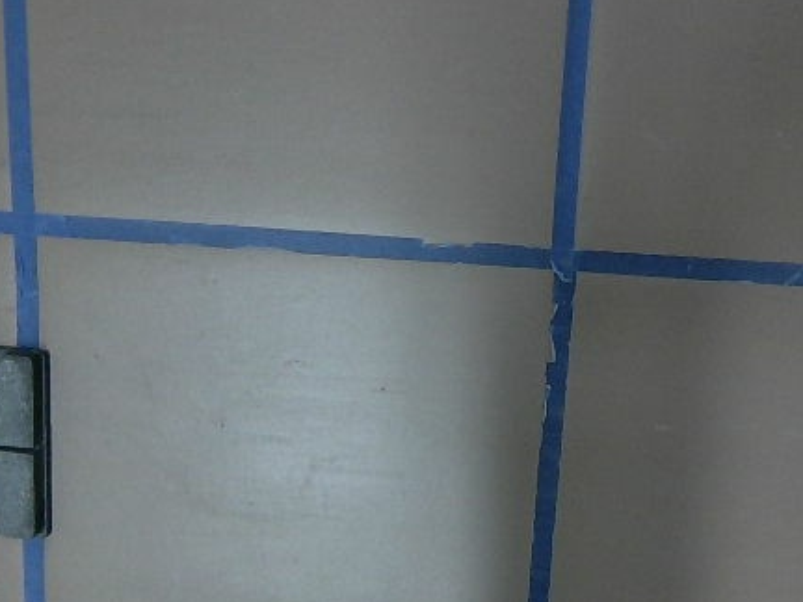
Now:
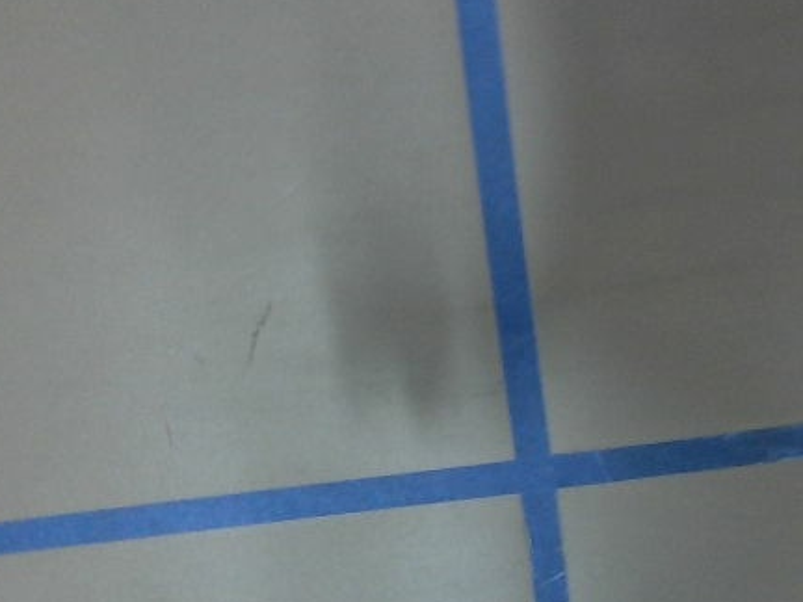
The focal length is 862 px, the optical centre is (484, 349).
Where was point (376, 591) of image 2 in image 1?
out of view
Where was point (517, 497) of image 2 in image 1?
[11, 236]
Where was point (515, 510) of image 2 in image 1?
[9, 245]
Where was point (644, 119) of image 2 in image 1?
[108, 11]
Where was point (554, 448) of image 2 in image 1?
[37, 208]
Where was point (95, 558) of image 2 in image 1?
out of view
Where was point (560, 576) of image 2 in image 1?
[33, 295]
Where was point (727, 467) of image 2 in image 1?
[144, 241]
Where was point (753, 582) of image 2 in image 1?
[155, 321]
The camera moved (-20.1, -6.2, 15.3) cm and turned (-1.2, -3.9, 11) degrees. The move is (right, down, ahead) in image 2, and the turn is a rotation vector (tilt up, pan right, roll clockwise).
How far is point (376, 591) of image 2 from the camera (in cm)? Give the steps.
Same point in image 1: out of view, so can't triangulate
Depth ≈ 25.2 cm
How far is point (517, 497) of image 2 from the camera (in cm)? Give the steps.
Same point in image 1: (11, 236)
Lens distortion: small
Corrected for the turn = (11, 236) rotated by (1.2, 3.9, -11) degrees = (70, 306)
Shift in x = 70 − 517 = -447 px
Pixels from centre = 70 − 484 = -414 px
Depth = (focal length × move right − pixels from centre × move ahead) / shift = (862 × (-20.1) − (-414) × 15.3) / (-447) = (-17326.2 − (-6334.2)) / (-447) = -10992 / (-447) = 24.6 cm
